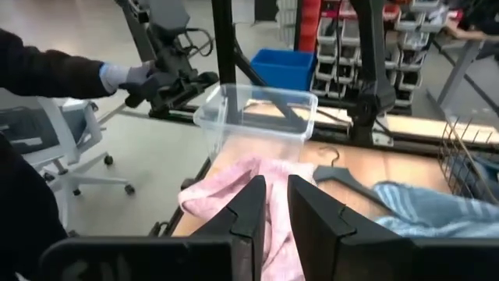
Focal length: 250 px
**Someone sees this photo directly on a screen. Which half, left or right, should they look at to find the part of the towel at (x=435, y=214)?**
right

**If a curtain were drawn across the photo starting from the right edge, would the towel at (x=435, y=214) be hidden before the centre is?**
yes

